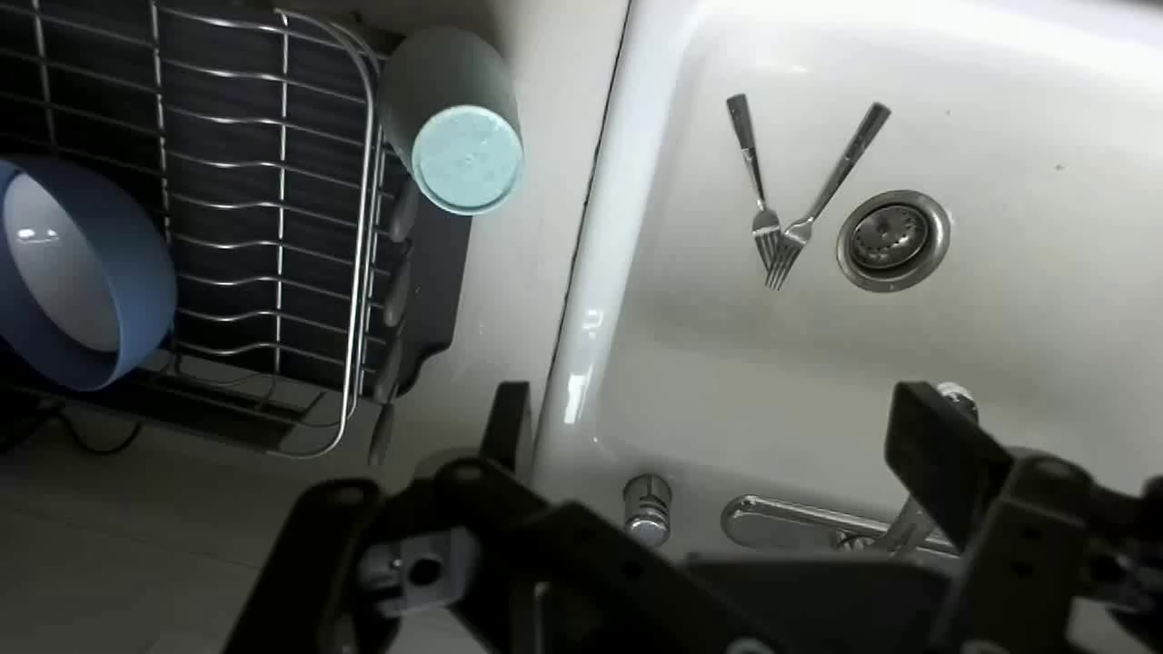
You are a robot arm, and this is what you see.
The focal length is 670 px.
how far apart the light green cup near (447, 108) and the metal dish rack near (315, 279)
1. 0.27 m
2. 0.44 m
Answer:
1
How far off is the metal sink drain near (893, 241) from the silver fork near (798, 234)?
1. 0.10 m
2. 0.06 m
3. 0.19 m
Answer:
1
